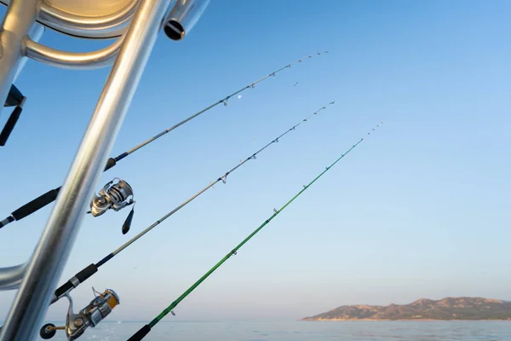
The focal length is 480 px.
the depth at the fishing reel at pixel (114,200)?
126.6 cm

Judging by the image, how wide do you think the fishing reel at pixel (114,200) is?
11.2 cm

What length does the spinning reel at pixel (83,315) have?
18.1 cm

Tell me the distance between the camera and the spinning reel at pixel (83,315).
94.7 cm

